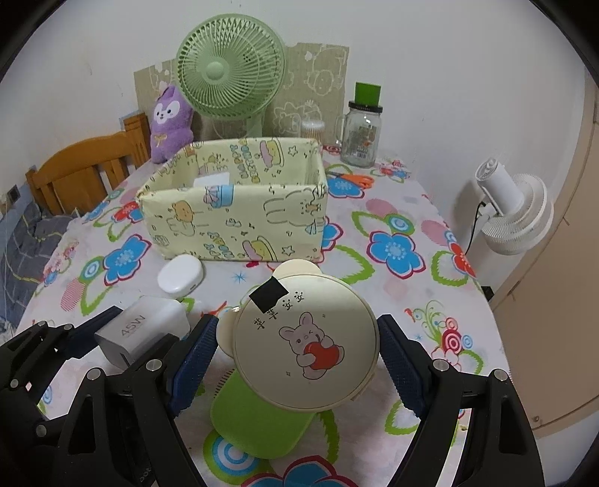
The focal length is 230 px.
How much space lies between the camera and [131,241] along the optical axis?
11.12 inches

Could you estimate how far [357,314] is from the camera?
0.112 m

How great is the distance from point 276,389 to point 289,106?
0.602m

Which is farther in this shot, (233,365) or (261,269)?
(261,269)

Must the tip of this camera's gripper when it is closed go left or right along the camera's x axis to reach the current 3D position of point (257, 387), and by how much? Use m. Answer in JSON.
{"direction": "left", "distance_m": 0.020}

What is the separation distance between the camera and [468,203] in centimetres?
65.0

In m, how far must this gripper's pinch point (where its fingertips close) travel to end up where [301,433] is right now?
0.095

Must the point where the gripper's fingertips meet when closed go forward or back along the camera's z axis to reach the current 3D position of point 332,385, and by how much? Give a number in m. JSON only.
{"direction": "back", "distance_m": 0.036}

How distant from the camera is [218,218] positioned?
0.685 feet

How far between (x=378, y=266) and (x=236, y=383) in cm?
19.7

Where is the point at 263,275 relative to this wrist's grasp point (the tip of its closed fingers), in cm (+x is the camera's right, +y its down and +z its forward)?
(-3.8, -1.5, 12.0)

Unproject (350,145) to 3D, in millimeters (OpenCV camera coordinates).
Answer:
(110, -233, 434)

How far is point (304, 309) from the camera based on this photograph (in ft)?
0.373

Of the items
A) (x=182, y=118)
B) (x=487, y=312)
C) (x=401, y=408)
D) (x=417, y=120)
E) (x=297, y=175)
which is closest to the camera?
(x=401, y=408)

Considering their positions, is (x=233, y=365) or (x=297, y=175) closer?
(x=233, y=365)

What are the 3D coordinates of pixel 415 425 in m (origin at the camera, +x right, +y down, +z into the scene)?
(0.099, 0.141, 0.135)

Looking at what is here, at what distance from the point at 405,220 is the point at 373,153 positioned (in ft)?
0.642

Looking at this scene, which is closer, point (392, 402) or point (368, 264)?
point (392, 402)

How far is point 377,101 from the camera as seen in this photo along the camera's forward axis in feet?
1.190

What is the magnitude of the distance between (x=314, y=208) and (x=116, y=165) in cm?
76.5

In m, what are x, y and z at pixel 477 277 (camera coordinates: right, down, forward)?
(0.947, 0.110, 0.942)

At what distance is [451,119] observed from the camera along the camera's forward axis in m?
0.464

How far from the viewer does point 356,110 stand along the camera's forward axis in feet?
1.257

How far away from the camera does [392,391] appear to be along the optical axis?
16.0cm

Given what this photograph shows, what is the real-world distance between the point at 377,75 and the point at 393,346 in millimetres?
612

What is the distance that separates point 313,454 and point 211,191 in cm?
23.2

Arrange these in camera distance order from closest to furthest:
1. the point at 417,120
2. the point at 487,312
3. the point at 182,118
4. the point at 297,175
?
the point at 487,312 < the point at 297,175 < the point at 182,118 < the point at 417,120
